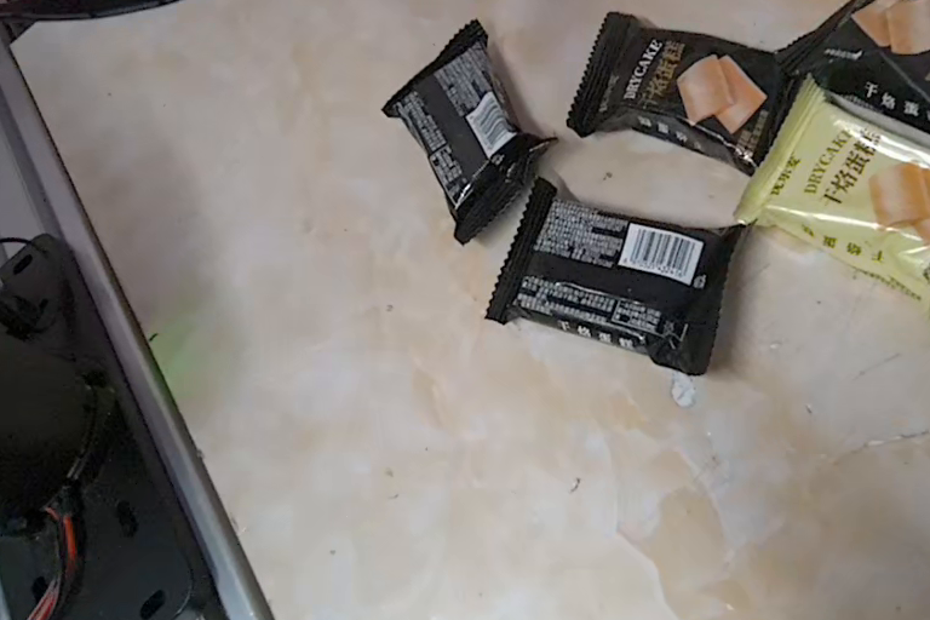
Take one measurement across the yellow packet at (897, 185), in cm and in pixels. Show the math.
Actual size ≈ 4.6 cm
Opposite edges: (853, 266), (926, 136)
Size in pixels = sqrt((926 - 853)^2 + (266 - 136)^2) = 149 px
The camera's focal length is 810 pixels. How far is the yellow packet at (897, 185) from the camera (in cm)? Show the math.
Depth = focal length * actual size / size in pixels = 810 * 4.6 / 149 = 25.0 cm
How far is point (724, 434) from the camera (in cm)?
26.3
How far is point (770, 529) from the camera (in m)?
0.25
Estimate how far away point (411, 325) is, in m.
0.32
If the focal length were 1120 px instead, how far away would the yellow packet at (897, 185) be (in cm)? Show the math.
Depth = focal length * actual size / size in pixels = 1120 * 4.6 / 149 = 34.6 cm
